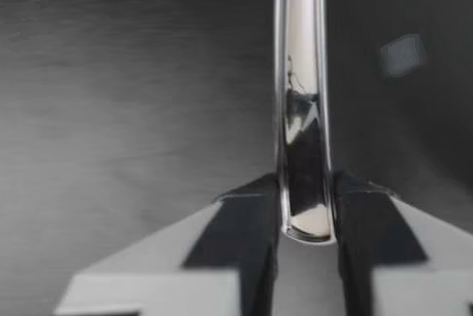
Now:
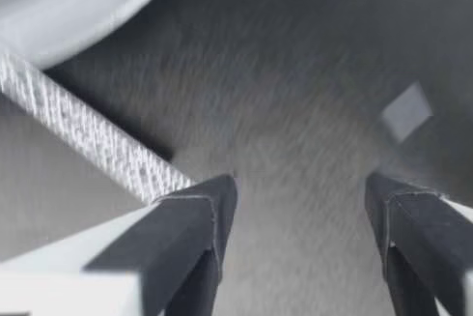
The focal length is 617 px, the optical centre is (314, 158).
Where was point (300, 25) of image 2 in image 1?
out of view
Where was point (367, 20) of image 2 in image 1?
out of view
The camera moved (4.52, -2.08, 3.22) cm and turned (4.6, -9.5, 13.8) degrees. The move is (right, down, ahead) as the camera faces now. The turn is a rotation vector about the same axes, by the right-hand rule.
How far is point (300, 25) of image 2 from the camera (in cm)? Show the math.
Match in image 1: out of view, so can't triangulate
Depth by eye ≈ 24.0 cm
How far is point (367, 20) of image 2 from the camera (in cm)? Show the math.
Match in image 1: out of view, so can't triangulate
Depth by eye ≈ 25.0 cm
